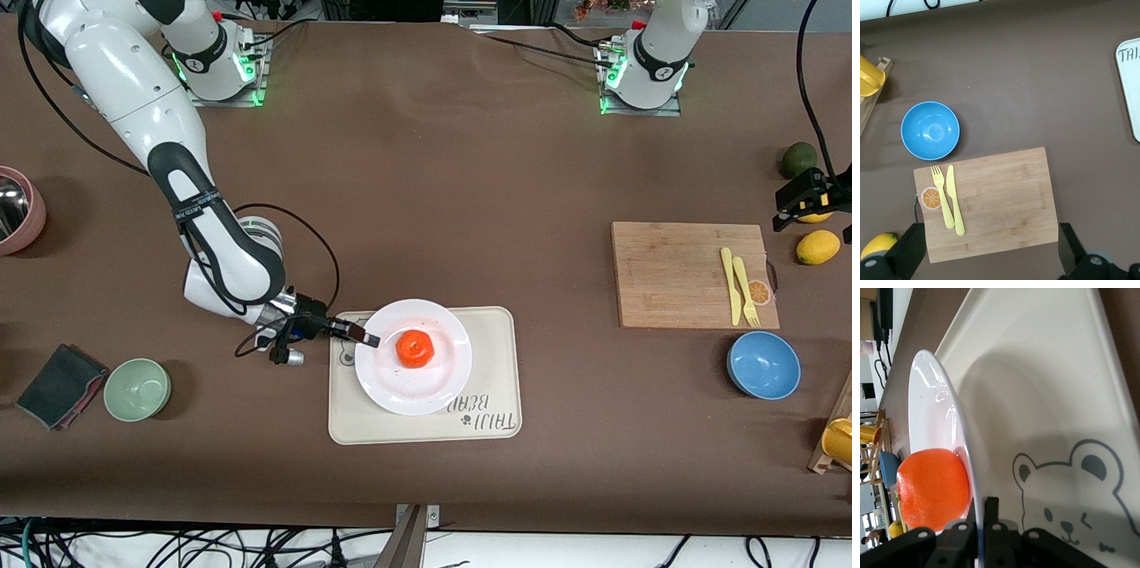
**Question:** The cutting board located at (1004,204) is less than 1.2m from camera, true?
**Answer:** yep

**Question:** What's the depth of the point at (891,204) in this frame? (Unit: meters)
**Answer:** 0.573m

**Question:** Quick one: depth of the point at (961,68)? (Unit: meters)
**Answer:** 0.574m

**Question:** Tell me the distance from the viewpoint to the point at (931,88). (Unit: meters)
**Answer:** 0.575m

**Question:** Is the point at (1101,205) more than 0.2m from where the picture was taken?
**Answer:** yep

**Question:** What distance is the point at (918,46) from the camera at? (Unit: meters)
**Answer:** 0.577m

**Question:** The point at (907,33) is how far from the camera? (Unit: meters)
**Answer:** 0.578m

